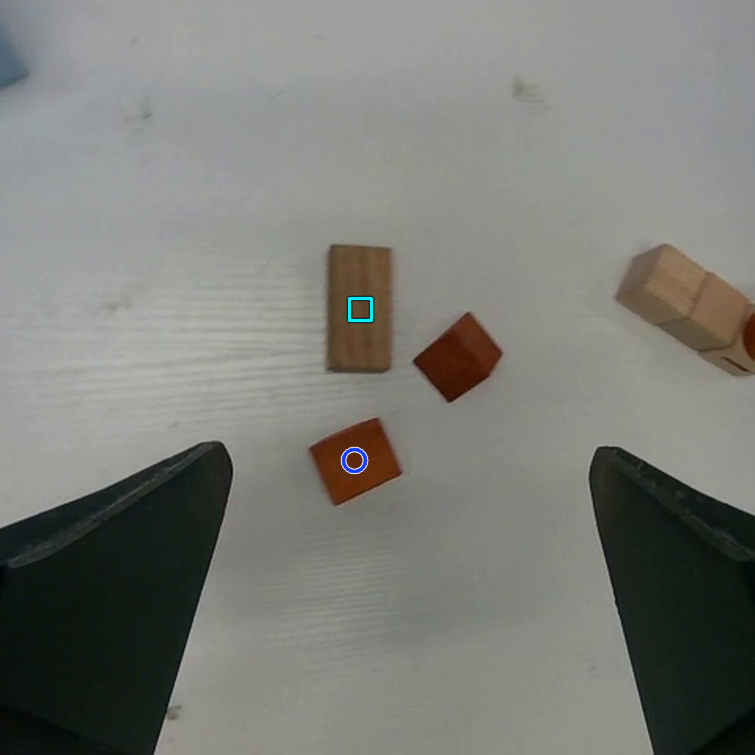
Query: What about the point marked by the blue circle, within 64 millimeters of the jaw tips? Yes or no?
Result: No
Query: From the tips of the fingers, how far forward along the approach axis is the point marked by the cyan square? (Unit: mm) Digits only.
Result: 131
